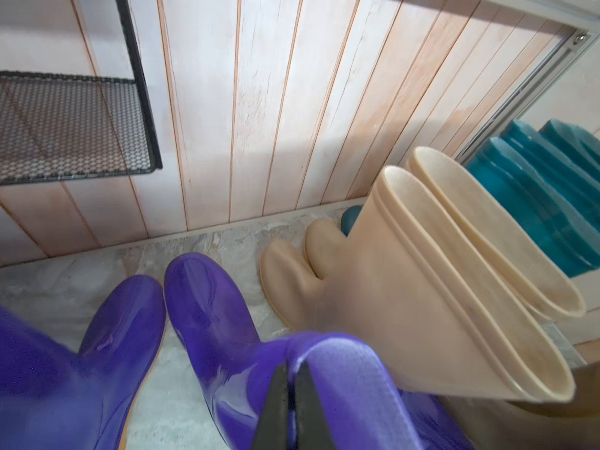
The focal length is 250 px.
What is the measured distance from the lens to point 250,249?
444 millimetres

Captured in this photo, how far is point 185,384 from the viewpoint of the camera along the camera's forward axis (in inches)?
12.25

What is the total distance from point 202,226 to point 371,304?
355 mm

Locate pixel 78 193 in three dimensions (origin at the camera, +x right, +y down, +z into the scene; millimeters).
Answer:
(-289, -38, 318)

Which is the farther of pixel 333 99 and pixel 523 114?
pixel 523 114

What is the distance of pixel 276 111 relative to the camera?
360 mm

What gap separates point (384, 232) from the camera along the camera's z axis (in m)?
0.195

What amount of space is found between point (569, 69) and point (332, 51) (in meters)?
0.513

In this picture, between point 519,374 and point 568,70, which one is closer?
point 519,374

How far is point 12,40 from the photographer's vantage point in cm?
19.8

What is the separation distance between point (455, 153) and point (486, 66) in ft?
0.728

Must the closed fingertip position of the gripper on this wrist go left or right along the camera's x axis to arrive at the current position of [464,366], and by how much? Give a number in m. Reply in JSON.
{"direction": "right", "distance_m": 0.111}

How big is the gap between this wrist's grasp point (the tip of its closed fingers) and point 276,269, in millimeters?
290

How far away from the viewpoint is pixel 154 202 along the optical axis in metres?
0.384

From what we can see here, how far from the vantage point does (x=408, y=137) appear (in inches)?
20.93

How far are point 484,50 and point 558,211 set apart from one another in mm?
325

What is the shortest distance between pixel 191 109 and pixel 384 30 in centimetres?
26.8

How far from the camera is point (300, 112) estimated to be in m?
0.378

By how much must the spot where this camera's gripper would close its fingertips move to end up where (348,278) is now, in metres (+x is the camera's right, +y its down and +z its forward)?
(0.048, -0.005, 0.144)

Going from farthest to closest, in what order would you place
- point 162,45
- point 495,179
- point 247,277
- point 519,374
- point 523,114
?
point 523,114
point 247,277
point 495,179
point 162,45
point 519,374

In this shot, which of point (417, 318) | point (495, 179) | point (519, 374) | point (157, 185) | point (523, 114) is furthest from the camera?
point (523, 114)

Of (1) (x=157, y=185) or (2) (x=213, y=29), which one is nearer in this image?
(2) (x=213, y=29)

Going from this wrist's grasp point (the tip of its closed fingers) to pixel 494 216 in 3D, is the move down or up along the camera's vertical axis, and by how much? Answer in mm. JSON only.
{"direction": "up", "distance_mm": 59}

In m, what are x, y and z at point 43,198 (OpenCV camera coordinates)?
(-0.319, -0.031, 0.302)

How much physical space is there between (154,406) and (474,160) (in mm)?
463

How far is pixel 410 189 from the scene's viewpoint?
20.5 centimetres

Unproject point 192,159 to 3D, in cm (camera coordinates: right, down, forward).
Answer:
(-15.5, -8.7, 35.7)
